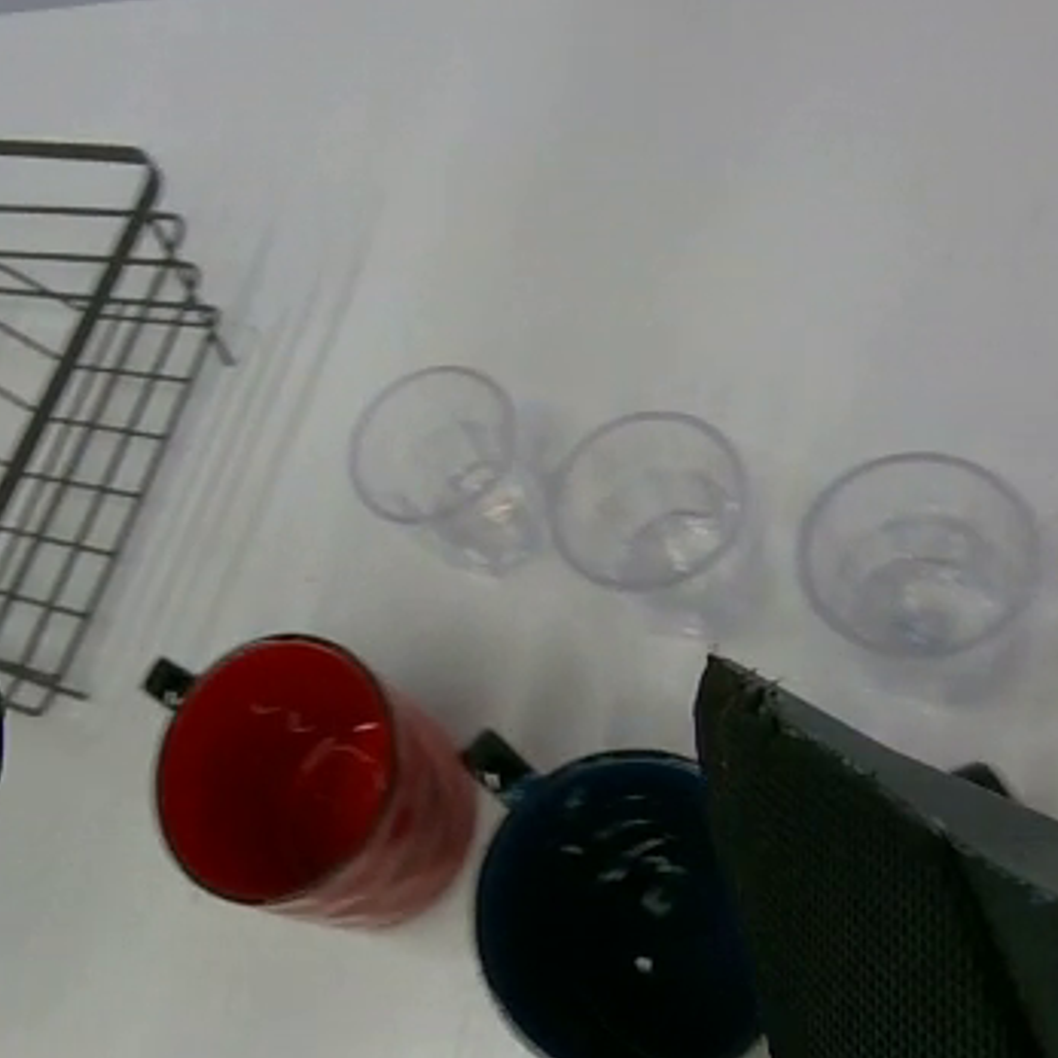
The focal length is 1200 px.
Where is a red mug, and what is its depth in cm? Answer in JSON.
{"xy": [315, 797], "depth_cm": 45.3}
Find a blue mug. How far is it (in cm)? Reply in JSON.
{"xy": [605, 925], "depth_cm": 36.7}
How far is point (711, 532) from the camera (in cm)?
43.5
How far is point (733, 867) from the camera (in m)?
0.134
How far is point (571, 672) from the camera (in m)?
0.441
